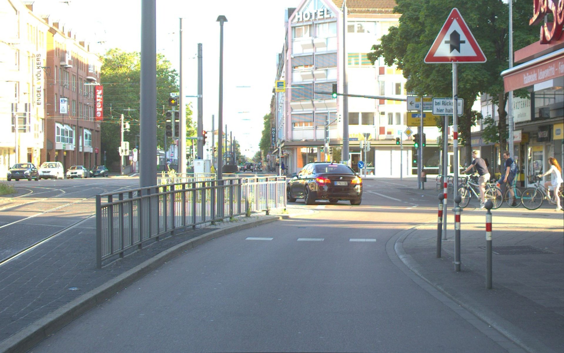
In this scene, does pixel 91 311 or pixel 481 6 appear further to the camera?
pixel 481 6

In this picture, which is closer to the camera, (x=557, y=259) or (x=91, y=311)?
(x=91, y=311)

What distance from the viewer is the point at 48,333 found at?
851cm

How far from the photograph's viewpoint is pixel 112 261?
43.7ft

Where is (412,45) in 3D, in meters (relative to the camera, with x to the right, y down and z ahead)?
(6.08, -5.82, 46.27)

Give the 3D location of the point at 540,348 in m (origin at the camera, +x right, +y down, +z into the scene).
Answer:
(2.16, 1.44, 8.34)

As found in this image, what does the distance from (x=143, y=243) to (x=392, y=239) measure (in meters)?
5.99

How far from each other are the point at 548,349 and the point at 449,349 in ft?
2.67

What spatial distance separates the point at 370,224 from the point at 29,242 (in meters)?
9.15

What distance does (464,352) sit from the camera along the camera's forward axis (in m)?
8.12

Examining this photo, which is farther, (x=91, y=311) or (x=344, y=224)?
(x=344, y=224)

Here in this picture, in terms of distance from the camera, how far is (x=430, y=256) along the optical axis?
16.0 metres

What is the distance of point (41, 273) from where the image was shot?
42.1 feet

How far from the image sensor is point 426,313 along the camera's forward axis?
10330 mm

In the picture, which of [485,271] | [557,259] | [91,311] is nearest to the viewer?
[91,311]

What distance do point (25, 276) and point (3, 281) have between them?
0.36 meters

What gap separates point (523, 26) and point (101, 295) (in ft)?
110

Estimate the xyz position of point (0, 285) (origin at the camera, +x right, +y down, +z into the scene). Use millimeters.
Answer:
(-3244, 1299, 11684)

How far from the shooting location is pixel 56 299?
10355 mm

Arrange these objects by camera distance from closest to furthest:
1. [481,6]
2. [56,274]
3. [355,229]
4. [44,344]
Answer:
[44,344] → [56,274] → [355,229] → [481,6]

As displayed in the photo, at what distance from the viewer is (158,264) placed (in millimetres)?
13930

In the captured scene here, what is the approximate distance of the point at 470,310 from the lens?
10505mm

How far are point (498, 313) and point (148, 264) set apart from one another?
548 cm
